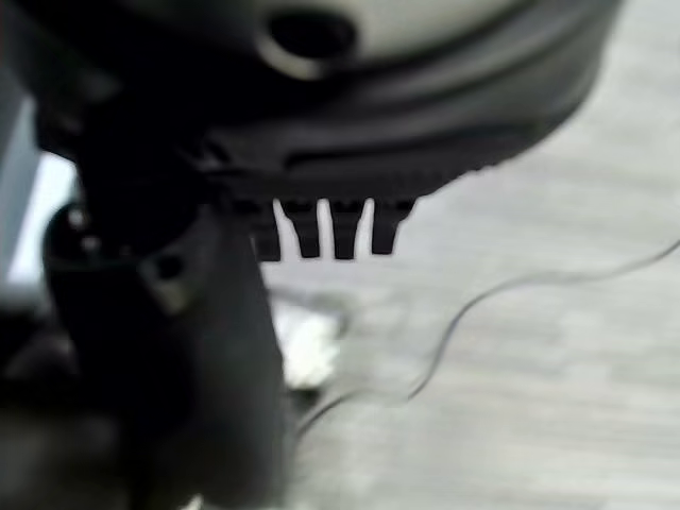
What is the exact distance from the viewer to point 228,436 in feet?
0.24

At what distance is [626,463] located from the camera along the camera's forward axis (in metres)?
0.60

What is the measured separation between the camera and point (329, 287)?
65.9cm

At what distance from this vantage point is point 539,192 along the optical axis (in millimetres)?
680

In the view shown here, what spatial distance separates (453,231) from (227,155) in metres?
0.67

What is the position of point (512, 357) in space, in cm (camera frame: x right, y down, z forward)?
(34.5, 18.4, 63.8)

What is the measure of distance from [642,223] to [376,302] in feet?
1.90

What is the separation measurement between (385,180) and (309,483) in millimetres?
693

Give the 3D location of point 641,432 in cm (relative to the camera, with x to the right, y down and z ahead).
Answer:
(58.9, 32.8, 61.4)

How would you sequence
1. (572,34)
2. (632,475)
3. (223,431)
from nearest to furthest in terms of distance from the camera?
(572,34)
(223,431)
(632,475)

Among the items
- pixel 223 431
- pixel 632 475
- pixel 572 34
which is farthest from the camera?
pixel 632 475

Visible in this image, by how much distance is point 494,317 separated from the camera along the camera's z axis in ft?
2.13

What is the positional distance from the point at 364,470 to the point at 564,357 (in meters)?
0.45

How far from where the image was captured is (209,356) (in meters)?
0.06

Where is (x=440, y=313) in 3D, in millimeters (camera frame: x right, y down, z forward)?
(204, 98, 646)

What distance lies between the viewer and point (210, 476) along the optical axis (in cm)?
7.2

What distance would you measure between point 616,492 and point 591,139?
2.357 ft

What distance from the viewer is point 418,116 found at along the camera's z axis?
0.155 feet

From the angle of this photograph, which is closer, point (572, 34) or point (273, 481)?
point (572, 34)

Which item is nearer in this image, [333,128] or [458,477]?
[333,128]

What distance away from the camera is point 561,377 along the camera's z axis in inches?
24.91

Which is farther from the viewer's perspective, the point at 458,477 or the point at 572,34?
the point at 458,477

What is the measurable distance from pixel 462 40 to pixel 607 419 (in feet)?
2.75
